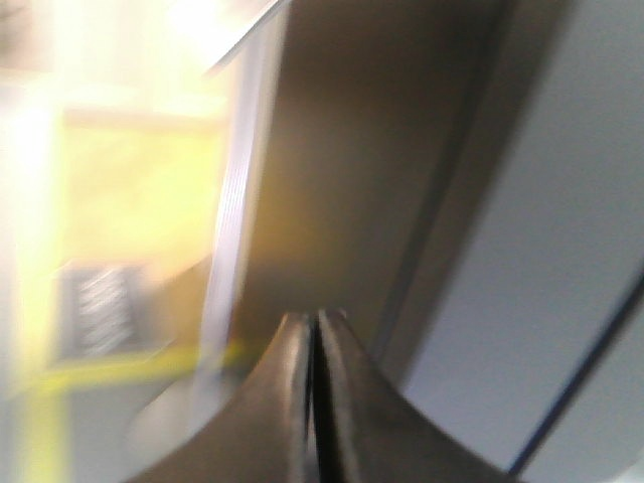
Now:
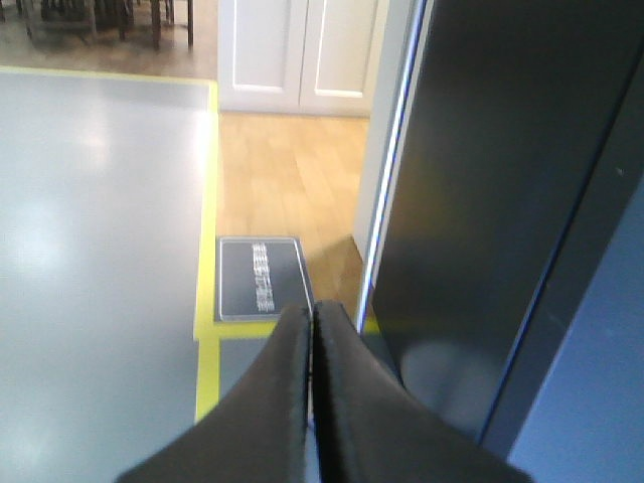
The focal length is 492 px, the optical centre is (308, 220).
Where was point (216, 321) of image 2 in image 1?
[49, 368]
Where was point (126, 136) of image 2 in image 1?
out of view
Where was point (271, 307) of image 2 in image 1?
[112, 347]
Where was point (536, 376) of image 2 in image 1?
hidden
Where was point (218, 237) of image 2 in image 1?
[53, 267]
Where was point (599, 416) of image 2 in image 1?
hidden
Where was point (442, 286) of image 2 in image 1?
hidden
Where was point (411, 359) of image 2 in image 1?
hidden
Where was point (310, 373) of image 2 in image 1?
on the gripper
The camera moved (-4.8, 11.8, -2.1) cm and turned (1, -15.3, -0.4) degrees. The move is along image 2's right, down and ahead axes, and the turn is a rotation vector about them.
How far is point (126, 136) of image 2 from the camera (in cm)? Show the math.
Same point in image 1: out of view, so can't triangulate
Depth ≈ 253.0 cm
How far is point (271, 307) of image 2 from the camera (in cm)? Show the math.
Same point in image 1: (112, 347)
Lens distortion: small
Without the rotation = (112, 347) rotated by (-1, 15.3, 0.4) degrees = (251, 347)
Shift in y = 347 - 307 = 40 px
Pixels from centre = 347 - 220 = 127 px
Depth = (focal length * move down - pixels from centre * move ahead) / shift = (492 * 11.8 - 127 * (-2.1)) / 40 = (5805.6 - (-266.7)) / 40 = 6072.3 / 40 = 151.8 cm
